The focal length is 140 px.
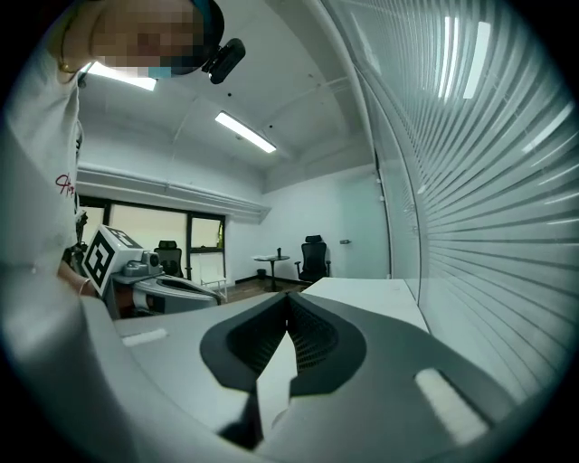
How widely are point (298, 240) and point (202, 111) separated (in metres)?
3.52

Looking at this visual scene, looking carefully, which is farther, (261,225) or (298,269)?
(261,225)

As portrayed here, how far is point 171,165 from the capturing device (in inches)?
87.65

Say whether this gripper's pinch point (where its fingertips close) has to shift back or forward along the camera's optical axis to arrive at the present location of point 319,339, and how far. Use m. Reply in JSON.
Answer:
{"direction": "back", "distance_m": 0.040}

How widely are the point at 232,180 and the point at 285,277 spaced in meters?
3.00

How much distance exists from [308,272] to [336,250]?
2.427 ft

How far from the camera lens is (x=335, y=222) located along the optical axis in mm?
2871

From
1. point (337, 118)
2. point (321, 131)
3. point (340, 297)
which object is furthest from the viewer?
point (321, 131)

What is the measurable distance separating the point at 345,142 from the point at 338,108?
33.88 inches

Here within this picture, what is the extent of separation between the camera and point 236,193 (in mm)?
3579

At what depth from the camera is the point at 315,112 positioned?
229.4cm

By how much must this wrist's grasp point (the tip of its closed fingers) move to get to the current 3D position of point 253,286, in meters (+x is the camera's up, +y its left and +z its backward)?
(-1.493, 0.914, -3.210)

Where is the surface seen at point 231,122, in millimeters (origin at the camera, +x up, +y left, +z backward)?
(1658, 927, -1776)

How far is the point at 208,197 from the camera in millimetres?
2664

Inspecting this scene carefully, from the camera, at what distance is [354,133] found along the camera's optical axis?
271.2 cm

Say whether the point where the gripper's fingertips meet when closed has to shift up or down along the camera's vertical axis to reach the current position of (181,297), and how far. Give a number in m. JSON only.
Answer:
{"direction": "down", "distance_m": 0.031}

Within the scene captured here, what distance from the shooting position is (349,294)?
71.0 cm

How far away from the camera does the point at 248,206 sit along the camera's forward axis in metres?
3.53

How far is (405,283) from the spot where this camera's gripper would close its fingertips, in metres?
1.01

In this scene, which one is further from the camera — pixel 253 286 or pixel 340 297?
pixel 253 286

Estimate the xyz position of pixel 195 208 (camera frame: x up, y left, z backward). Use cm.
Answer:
(41.8, 216.2, -279.9)

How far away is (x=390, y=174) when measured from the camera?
1003mm

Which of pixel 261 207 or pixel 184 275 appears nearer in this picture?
pixel 184 275

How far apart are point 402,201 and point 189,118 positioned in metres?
3.59

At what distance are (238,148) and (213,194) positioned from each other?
145.8cm

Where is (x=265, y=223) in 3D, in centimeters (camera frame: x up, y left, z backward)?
(8.3, 72.9, -413.6)

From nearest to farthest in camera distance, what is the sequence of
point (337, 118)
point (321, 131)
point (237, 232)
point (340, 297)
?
point (340, 297), point (337, 118), point (321, 131), point (237, 232)
